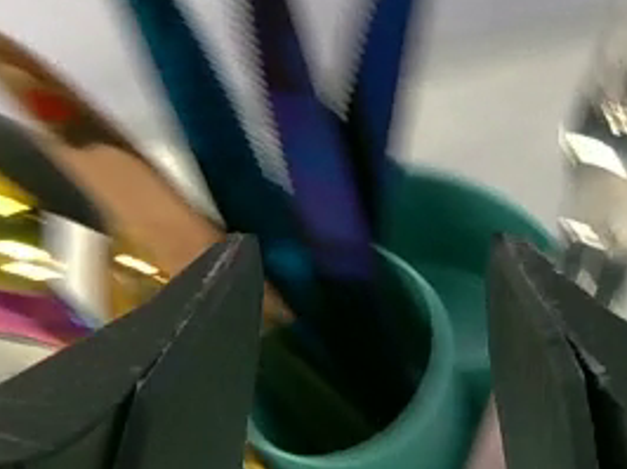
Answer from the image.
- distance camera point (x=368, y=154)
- roughly 0.248 m
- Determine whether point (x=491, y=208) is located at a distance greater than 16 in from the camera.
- nope
